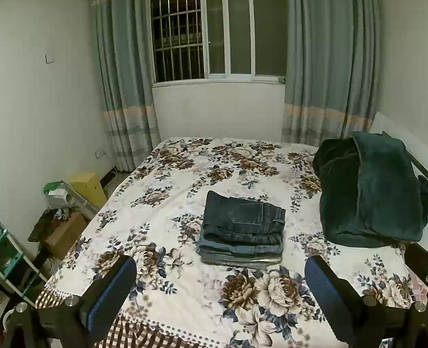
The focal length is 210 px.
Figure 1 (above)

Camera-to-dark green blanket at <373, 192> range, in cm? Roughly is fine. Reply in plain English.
The depth of the dark green blanket at <373, 192> is 56 cm.

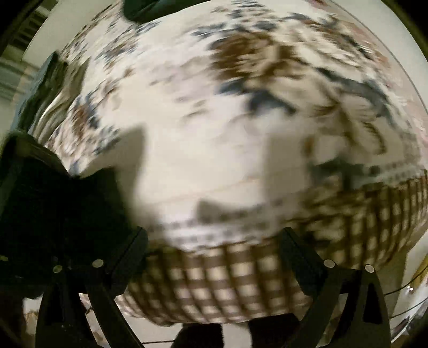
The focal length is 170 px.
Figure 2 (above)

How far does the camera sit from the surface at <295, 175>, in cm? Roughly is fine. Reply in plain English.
The range from the camera to the surface at <295, 175> is 17 cm.

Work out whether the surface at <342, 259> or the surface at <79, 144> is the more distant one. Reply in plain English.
Between the surface at <342, 259> and the surface at <79, 144>, the more distant from the lens is the surface at <79, 144>.

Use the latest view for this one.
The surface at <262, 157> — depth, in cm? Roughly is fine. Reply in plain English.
In camera coordinates, the surface at <262, 157> has a depth of 18 cm.

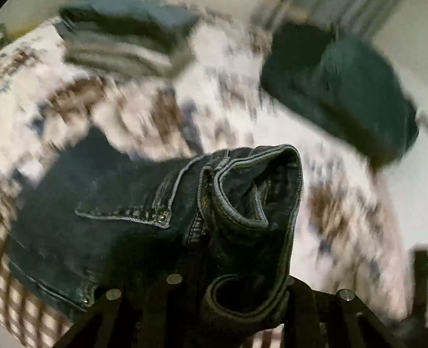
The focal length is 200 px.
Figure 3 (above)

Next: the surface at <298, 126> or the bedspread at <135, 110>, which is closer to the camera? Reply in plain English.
Between the surface at <298, 126> and the bedspread at <135, 110>, the one more in the foreground is the bedspread at <135, 110>.

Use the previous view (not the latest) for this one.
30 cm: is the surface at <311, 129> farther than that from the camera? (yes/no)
No.

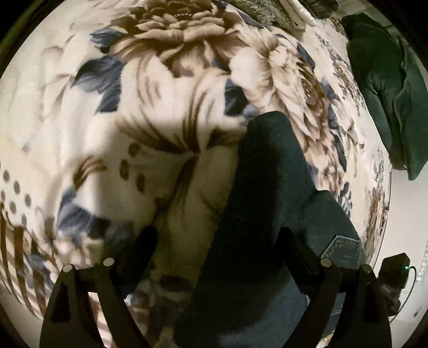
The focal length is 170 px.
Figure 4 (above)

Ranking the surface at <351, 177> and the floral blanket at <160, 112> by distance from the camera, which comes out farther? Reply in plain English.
Between the surface at <351, 177> and the floral blanket at <160, 112>, the object deeper in the scene is the surface at <351, 177>.

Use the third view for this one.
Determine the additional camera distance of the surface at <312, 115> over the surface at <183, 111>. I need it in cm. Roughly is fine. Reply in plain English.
With the surface at <183, 111> set to zero depth, the surface at <312, 115> sits at 12 cm.

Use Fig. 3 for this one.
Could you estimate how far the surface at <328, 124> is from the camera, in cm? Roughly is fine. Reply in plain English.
The picture puts the surface at <328, 124> at a depth of 51 cm.

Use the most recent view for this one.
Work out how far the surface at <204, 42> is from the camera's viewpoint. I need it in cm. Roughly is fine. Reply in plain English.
From where the picture was taken, the surface at <204, 42> is about 11 cm away.

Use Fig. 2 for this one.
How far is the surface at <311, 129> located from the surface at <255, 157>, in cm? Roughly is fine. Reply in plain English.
The 3D distance between the surface at <311, 129> and the surface at <255, 157> comes to 8 cm.

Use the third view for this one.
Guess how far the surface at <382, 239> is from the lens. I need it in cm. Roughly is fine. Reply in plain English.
The range from the camera to the surface at <382, 239> is 40 cm.

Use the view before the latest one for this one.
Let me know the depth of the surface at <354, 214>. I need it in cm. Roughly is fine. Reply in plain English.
The surface at <354, 214> has a depth from the camera of 41 cm.

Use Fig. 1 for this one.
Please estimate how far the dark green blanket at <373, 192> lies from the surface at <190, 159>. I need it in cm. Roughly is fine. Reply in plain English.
Measured in 3D, the distance from the dark green blanket at <373, 192> to the surface at <190, 159> is 90 cm.

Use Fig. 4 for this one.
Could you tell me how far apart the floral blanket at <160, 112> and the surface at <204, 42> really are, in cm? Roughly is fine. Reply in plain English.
The 3D distance between the floral blanket at <160, 112> and the surface at <204, 42> comes to 9 cm.

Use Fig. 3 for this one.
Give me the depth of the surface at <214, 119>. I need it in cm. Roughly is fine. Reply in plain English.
The z-distance from the camera to the surface at <214, 119> is 42 cm.

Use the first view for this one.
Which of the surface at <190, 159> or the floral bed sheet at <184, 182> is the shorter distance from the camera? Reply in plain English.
Between the surface at <190, 159> and the floral bed sheet at <184, 182>, the one closer to the camera is the floral bed sheet at <184, 182>.

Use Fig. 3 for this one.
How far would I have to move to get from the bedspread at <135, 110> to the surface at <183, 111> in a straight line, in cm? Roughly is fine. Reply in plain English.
The direct distance between the bedspread at <135, 110> and the surface at <183, 111> works out to 10 cm.

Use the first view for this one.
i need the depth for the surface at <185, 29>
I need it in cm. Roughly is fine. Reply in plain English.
Measured from the camera, the surface at <185, 29> is 132 cm away.

